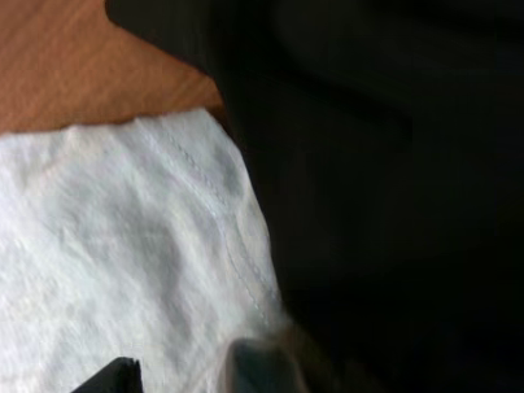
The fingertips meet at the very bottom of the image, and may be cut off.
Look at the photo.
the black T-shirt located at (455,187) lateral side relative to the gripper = right
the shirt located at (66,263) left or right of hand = left
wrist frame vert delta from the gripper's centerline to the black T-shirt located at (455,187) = 37 millimeters up
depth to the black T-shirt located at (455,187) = 103 millimeters
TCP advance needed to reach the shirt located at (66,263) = 76 millimeters
